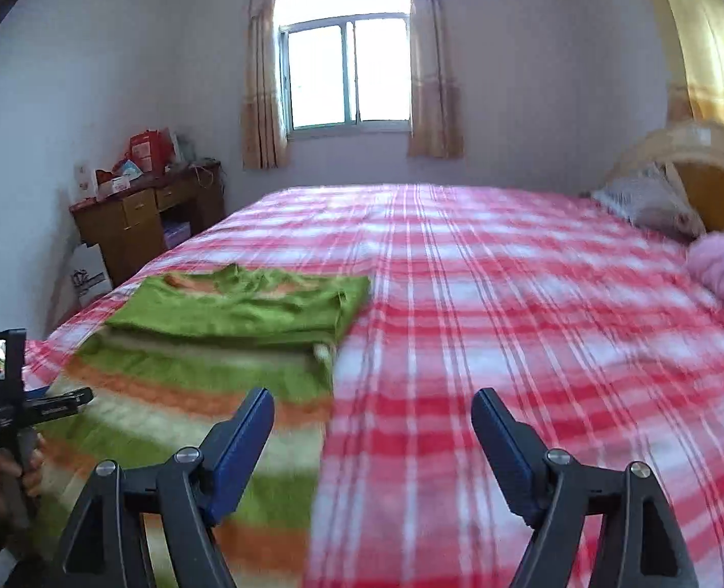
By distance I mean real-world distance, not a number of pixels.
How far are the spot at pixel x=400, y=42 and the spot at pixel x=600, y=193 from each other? 171.0 cm
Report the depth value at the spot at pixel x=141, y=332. 36.3 cm
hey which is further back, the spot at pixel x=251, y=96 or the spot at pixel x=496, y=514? the spot at pixel x=251, y=96
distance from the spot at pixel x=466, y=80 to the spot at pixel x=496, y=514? 229.7 cm
